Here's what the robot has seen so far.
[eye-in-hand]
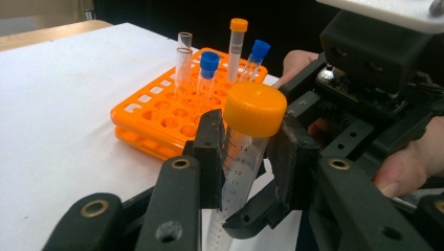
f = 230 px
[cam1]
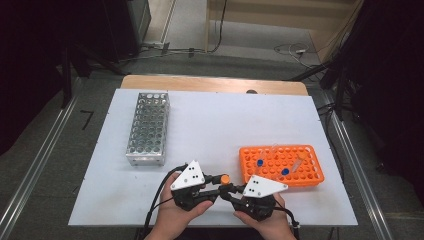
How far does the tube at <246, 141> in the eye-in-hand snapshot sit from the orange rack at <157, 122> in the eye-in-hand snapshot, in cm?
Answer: 16.5 cm
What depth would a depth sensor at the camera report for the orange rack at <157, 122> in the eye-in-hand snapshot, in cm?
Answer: 23.0 cm
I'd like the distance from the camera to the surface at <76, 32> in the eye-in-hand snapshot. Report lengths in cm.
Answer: 50.8 cm
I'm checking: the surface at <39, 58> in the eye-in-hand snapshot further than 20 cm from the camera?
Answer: yes
